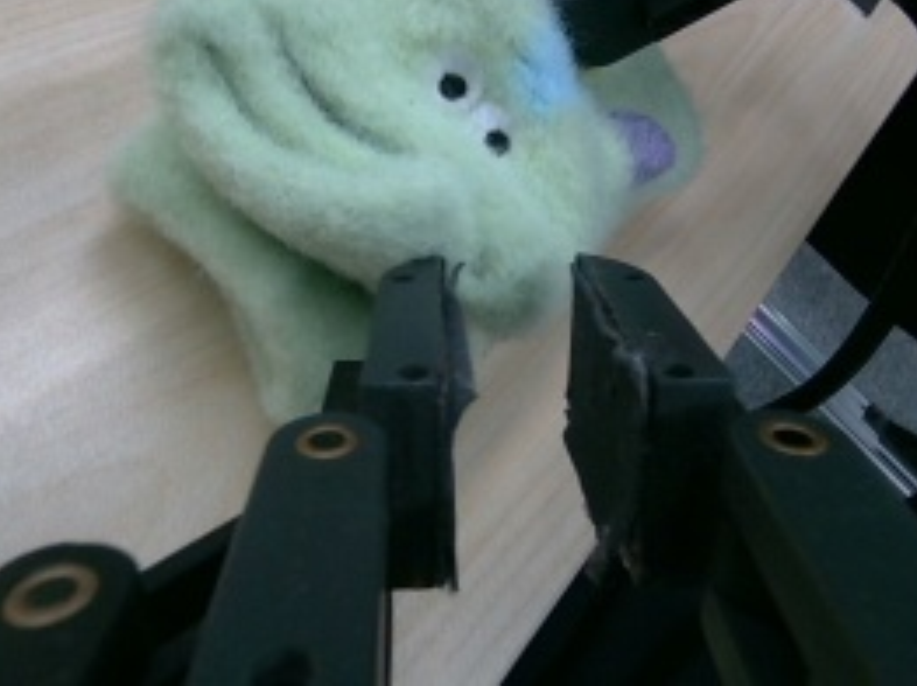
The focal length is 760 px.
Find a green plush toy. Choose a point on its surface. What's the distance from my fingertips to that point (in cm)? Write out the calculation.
Where the fingertips would meet: pixel (520, 309), depth: about 11.2 cm
Green plush toy: pixel (383, 131), depth: about 11.8 cm
Ahead = object depth - fingertip depth = 11.8 - 11.2 = 0.6 cm
Right of the fingertips: about -2.1 cm
Down from the fingertips: about -2.7 cm
Straight-line distance = sqrt(ahead^2 + right^2 + down^2) = sqrt(0.6^2 + (-2.1)^2 + (-2.7)^2) = 3.5 cm
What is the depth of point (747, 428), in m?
0.067
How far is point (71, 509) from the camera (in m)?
0.110
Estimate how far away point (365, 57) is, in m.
0.119
